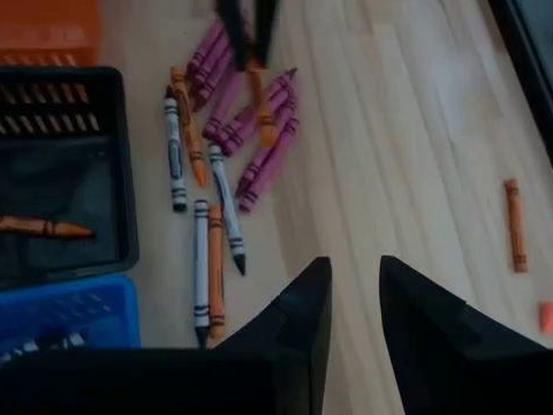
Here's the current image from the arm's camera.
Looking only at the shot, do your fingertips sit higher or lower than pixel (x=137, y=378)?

Higher

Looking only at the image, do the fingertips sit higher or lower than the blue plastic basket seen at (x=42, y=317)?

Higher

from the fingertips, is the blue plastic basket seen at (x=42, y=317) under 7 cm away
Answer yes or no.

No

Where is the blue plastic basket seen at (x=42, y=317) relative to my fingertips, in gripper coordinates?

Left 14.7 cm; down 5.7 cm; forward 5.5 cm

